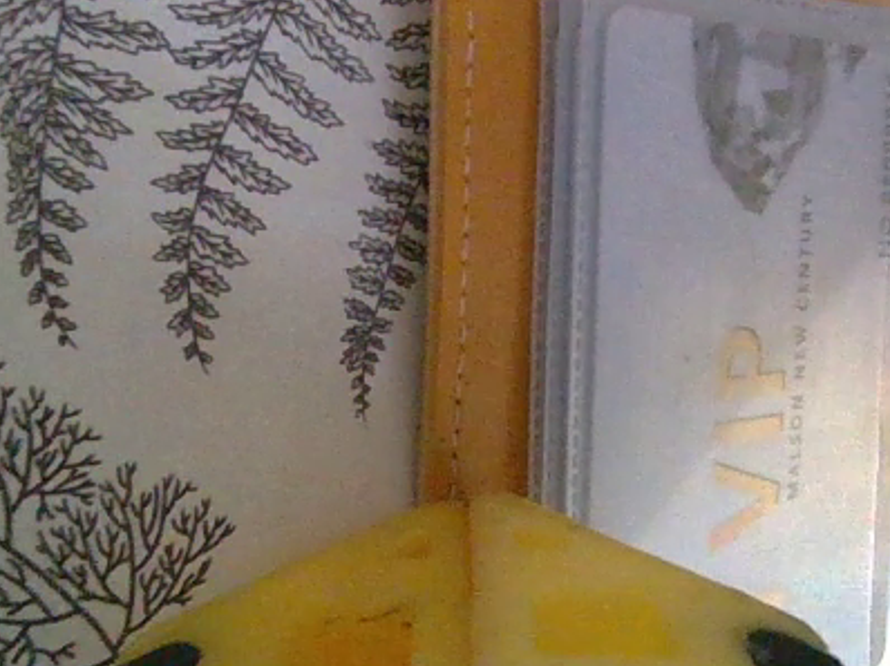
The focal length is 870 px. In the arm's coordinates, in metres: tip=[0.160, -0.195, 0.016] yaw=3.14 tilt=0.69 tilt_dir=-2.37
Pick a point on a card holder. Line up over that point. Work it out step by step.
Card holder: at (486, 202)
Where the gripper would land: (450, 528)
Error right in the image ≈ 0.001 m
Error up in the image ≈ 0.037 m
Image right, in the arm's axes = (cos(yaw), sin(yaw)) = (cos(3.14), sin(3.14)) = (-1.000, 0.002)
Image up, in the arm's axes = (-sin(yaw), cos(yaw)) = (-0.002, -1.000)
Move = error right × image right + error up × image up = 0.001 × (-1.000, 0.002) + 0.037 × (-0.002, -1.000) = (-0.001, -0.037) m
Target = tip + move = (0.160, -0.195) + (-0.001, -0.037) = (0.159, -0.232) m
Distance to move = √((-0.001)² + (-0.037)²) = 0.037 m
Already lined up (within 0.02 m)? 0.037 ≥ 0.02, so no
